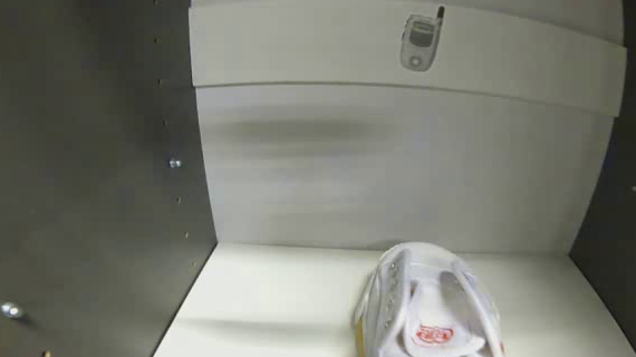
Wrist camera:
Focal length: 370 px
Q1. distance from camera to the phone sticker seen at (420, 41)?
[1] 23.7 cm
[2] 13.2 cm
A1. [1] 23.7 cm

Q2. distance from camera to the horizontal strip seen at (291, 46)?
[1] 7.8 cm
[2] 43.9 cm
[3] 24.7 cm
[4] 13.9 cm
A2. [3] 24.7 cm

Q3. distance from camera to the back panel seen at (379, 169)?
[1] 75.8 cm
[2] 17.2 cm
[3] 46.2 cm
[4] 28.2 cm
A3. [4] 28.2 cm

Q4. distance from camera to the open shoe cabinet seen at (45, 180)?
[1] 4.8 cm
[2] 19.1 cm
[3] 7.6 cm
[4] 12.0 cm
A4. [4] 12.0 cm

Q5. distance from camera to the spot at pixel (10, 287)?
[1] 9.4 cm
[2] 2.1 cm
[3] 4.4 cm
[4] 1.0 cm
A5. [1] 9.4 cm

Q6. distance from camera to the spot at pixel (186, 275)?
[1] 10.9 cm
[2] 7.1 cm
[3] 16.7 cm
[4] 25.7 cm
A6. [4] 25.7 cm

